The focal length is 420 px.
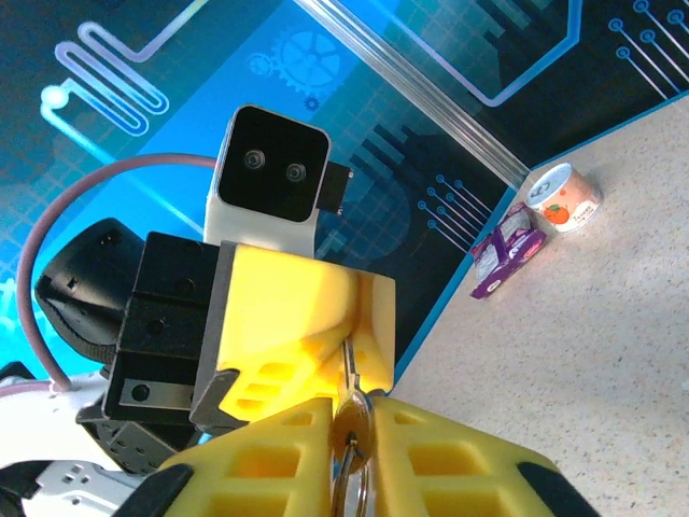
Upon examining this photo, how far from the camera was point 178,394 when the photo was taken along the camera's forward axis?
0.152 metres

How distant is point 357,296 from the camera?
99 millimetres

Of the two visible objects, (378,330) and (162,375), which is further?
(162,375)

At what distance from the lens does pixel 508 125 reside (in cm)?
83.2

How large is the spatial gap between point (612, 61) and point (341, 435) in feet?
2.414

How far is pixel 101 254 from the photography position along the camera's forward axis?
0.689 feet

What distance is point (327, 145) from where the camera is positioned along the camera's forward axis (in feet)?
0.600

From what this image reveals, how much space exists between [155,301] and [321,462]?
108 millimetres

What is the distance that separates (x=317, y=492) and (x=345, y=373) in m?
0.043

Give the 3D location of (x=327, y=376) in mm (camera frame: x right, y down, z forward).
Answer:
(-5, 29, 109)

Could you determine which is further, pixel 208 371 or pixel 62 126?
pixel 62 126

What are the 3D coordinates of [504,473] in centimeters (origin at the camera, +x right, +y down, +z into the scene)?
(2.3, 3.1, 6.1)

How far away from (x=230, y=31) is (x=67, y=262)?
0.748 meters

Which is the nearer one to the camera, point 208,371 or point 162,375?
point 208,371

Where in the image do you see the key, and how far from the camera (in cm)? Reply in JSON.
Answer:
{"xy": [350, 415], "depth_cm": 8.5}

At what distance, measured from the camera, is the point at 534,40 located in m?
0.658

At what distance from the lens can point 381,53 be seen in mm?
840

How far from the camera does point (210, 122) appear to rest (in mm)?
769
